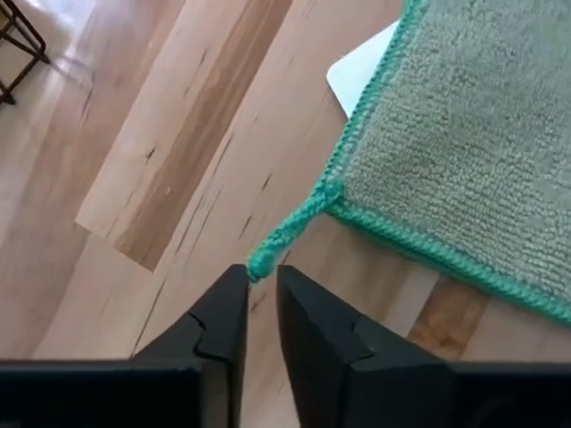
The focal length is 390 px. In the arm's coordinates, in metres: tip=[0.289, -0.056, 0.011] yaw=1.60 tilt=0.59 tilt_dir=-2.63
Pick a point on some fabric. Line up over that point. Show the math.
Fabric: pixel (465, 176)
Where the gripper would land: (289, 284)
Gap right in the picture ~ 0.062 m
Gap up in the picture ~ 0.036 m
Picture right, in the arm's axes = (cos(yaw), sin(yaw)) = (cos(1.60), sin(1.60)) = (-0.029, 1.000)
Picture up, in the arm's axes = (-sin(yaw), cos(yaw)) = (-1.000, -0.029)
Move = gap right * picture right + gap up * picture up = 0.062 * (-0.029, 1.000) + 0.036 * (-1.000, -0.029) = (-0.038, 0.061) m
New position = tip + move = (0.289, -0.056) + (-0.038, 0.061) = (0.251, 0.005) m
Length of the move = sqrt((-0.038)**2 + 0.061**2) = 0.072 m
Lined up already (within 0.02 m)? 0.072 >= 0.02, so no
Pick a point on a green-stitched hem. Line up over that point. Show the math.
Green-stitched hem: pixel (408, 241)
Where the gripper would land: (289, 284)
Gap right in the picture ~ 0.041 m
Gap up in the picture ~ 0.015 m
Picture right, in the arm's axes = (cos(yaw), sin(yaw)) = (cos(1.60), sin(1.60)) = (-0.029, 1.000)
Picture up, in the arm's axes = (-sin(yaw), cos(yaw)) = (-1.000, -0.029)
Move = gap right * picture right + gap up * picture up = 0.041 * (-0.029, 1.000) + 0.015 * (-1.000, -0.029) = (-0.016, 0.041) m
New position = tip + move = (0.289, -0.056) + (-0.016, 0.041) = (0.273, -0.015) m
Length of the move = sqrt((-0.016)**2 + 0.041**2) = 0.044 m
Lined up already (within 0.02 m)? 0.044 >= 0.02, so no
